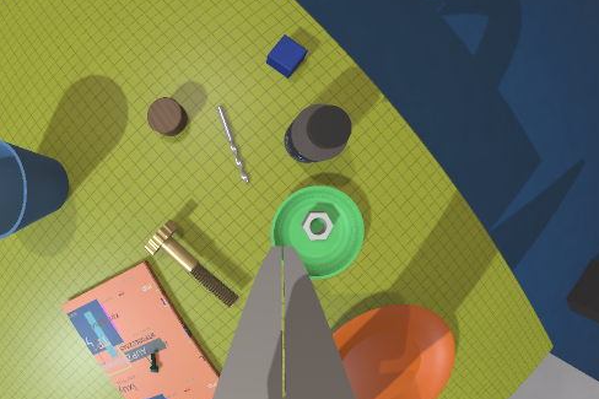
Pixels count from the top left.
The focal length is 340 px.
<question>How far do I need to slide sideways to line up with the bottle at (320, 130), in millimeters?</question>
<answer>Right 27 millimeters</answer>
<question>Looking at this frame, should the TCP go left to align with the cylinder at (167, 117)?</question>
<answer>Yes</answer>
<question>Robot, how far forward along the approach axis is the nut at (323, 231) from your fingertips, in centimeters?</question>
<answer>Approx. 13.7 centimeters</answer>
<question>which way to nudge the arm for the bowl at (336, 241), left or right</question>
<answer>Right</answer>
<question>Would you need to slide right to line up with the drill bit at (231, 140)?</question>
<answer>No</answer>
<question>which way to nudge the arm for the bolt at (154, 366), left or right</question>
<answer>Left</answer>
